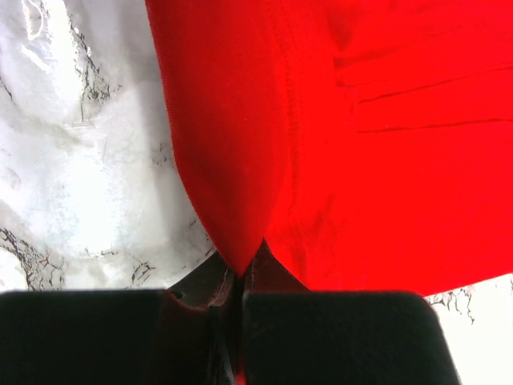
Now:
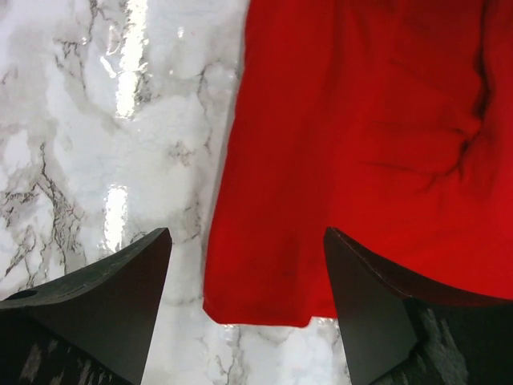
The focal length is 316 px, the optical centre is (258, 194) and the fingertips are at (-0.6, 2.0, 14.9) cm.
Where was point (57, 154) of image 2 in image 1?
[2, 195]
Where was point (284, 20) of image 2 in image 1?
out of view
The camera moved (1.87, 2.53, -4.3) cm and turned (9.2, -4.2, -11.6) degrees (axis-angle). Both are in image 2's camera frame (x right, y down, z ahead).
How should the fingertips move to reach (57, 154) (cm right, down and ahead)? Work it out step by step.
Same point in image 1: (2, 195)
Lens distortion: small
Corrected for the turn = (2, 195) rotated by (-9.2, 4.2, 11.6) degrees = (38, 198)
Shift in y = 198 - 154 = 44 px
Pixels from centre = 198 - 194 = 4 px
Depth = (focal length · move down - pixels from centre · move ahead) / shift = (316 · 2.53 - 4 · (-4.3)) / 44 = (799.48 - (-17.2)) / 44 = 816.68 / 44 = 18.6 cm
Right of the camera ≈ -12.1 cm
Down from the camera ≈ -2.4 cm
From the fingertips = (right, down, depth) - fingertips = (-12.1, -2.4, 18.6) - (-0.6, 2.0, 14.9) = (-11.5, -4.4, 3.7) cm
Between the fingers? no
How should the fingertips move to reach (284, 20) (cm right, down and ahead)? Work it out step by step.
Same point in image 1: out of view, so can't triangulate
Depth by eye ≈ 18.1 cm
Right of the camera = (x - centre x) · depth / focal length = (284 - 258) · 18.1 / 316 = 1.5 cm
Down from the camera = (y - centre y) · depth / focal length = (20 - 194) · 18.1 / 316 = -10.0 cm
From the fingertips = (right, down, depth) - fingertips = (1.5, -10.0, 18.1) - (-0.6, 2.0, 14.9) = (2.1, -12.0, 3.2) cm
Between the fingers? no
